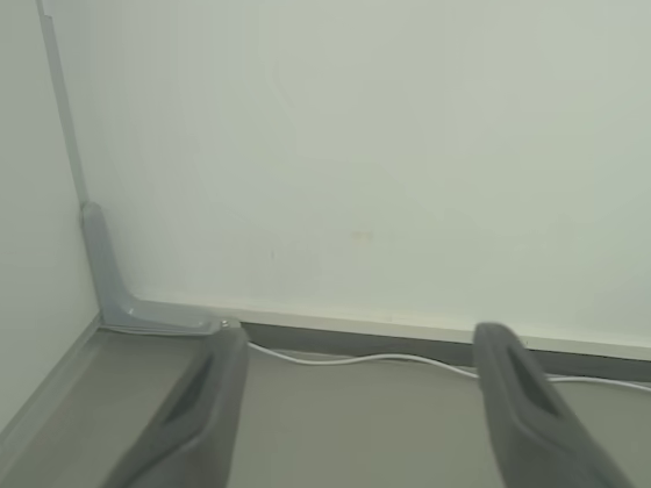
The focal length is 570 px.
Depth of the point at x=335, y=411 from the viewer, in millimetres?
788 mm.
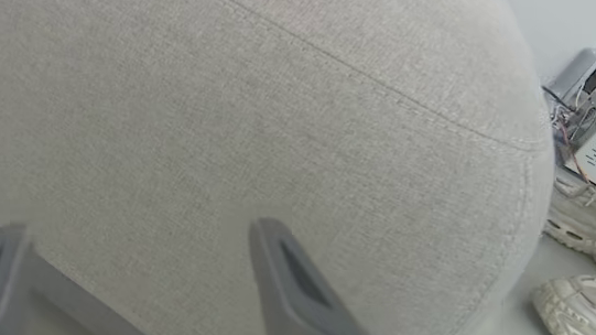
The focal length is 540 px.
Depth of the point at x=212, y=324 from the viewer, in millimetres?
328 mm.
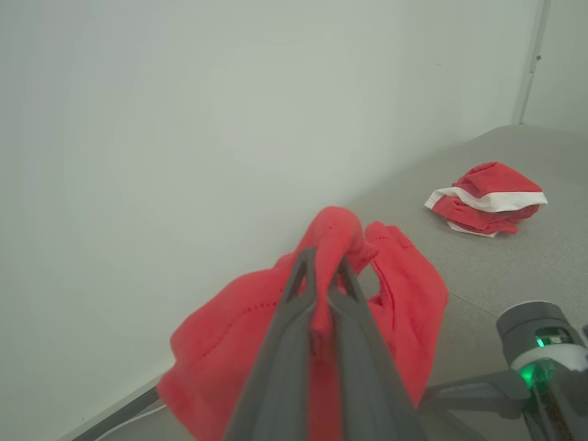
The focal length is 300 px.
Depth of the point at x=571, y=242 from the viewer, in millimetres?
428 mm.
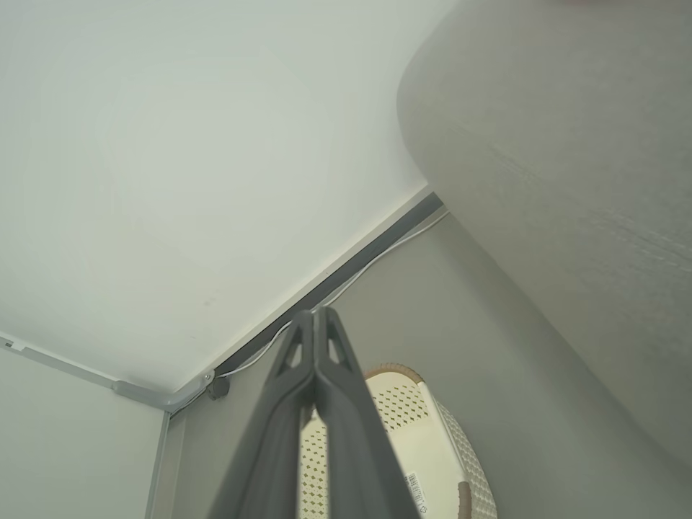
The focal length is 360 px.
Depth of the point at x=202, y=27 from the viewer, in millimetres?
551 mm.
